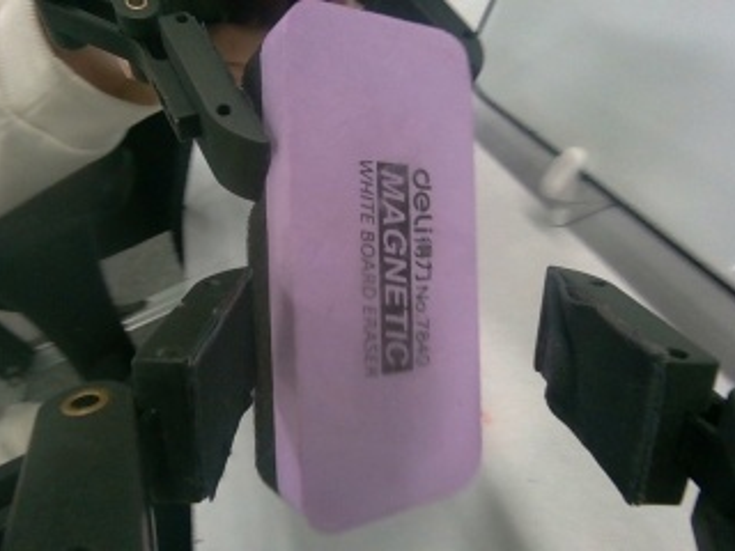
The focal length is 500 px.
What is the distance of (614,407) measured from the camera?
79 millimetres

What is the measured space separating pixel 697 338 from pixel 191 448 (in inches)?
6.98

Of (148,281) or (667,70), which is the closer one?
(667,70)

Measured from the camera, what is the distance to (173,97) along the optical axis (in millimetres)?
105

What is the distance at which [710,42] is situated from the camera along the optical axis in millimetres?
170

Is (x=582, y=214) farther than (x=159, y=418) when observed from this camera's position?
Yes

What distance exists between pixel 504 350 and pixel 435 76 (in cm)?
11.9

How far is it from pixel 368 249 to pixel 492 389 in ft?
0.355

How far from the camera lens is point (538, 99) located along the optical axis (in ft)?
0.785

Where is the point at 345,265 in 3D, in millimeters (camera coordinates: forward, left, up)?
(99, 4, 2)

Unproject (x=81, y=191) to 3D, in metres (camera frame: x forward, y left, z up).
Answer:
(0.363, 0.212, 0.062)

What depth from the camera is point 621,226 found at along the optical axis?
21.9 centimetres

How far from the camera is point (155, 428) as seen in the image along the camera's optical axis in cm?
6.6

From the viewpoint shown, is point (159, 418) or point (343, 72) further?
point (343, 72)

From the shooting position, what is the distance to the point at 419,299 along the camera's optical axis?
0.352 ft

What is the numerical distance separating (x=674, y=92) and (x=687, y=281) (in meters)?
0.070

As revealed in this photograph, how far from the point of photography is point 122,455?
0.180 feet

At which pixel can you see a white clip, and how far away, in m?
[563, 173], 0.212 m
